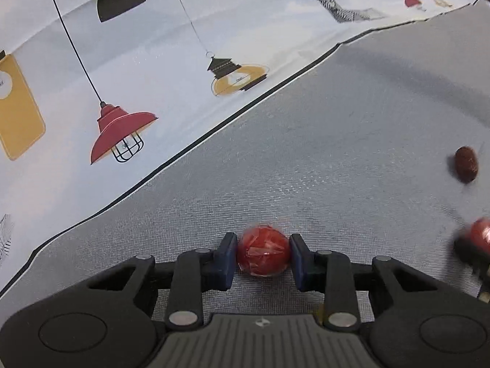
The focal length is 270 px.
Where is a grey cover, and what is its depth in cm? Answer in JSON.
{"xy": [345, 135], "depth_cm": 22.2}
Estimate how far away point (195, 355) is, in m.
0.047
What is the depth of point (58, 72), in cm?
21.6
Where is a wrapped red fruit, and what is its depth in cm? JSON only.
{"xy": [263, 255], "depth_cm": 13.4}
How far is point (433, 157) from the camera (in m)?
0.198
